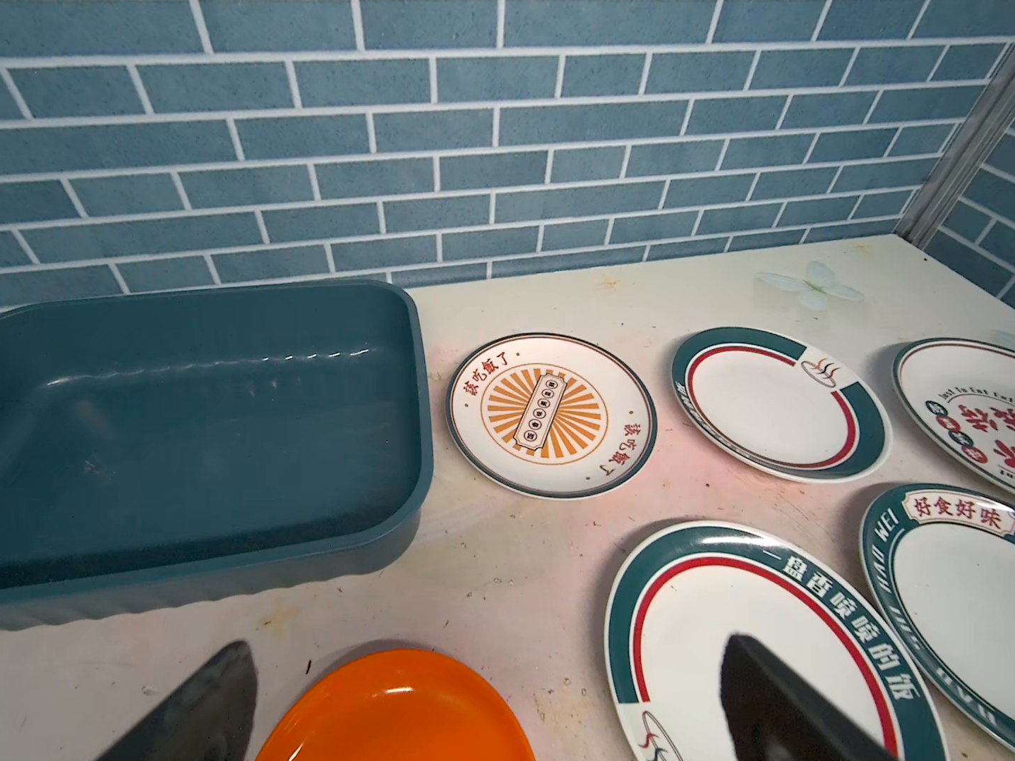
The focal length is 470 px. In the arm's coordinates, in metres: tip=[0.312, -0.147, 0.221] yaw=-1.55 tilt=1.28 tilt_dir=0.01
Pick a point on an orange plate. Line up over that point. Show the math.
Orange plate: pixel (397, 712)
Going straight down, the gripper lands: below the image
Gap right in the image ~ -0.035 m
Gap up in the image ~ 0.043 m
Image right, in the arm's axes = (cos(yaw), sin(yaw)) = (cos(-1.55), sin(-1.55)) = (0.021, -1.000)
Image up, in the arm's axes = (-sin(yaw), cos(yaw)) = (1.000, 0.021)
Move = gap right * image right + gap up * image up = -0.035 * (0.021, -1.000) + 0.043 * (1.000, 0.021) = (0.042, 0.036) m
Target = tip + move = (0.312, -0.147) + (0.042, 0.036) = (0.354, -0.111) m
Length of the move = sqrt(0.042**2 + 0.036**2) = 0.055 m
Already lined up (within 0.02 m)? 0.055 >= 0.02, so no
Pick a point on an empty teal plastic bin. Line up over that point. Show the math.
Empty teal plastic bin: pixel (154, 436)
Going straight down, the gripper lands: below the image
Gap right in the image ~ -0.257 m
Gap up in the image ~ 0.227 m
Image right, in the arm's axes = (cos(yaw), sin(yaw)) = (cos(-1.55), sin(-1.55)) = (0.021, -1.000)
Image up, in the arm's axes = (-sin(yaw), cos(yaw)) = (1.000, 0.021)
Move = gap right * image right + gap up * image up = -0.257 * (0.021, -1.000) + 0.227 * (1.000, 0.021) = (0.222, 0.262) m
Target = tip + move = (0.312, -0.147) + (0.222, 0.262) = (0.534, 0.115) m
Length of the move = sqrt(0.222**2 + 0.262**2) = 0.343 m
Already lined up (within 0.02 m)? 0.343 >= 0.02, so no
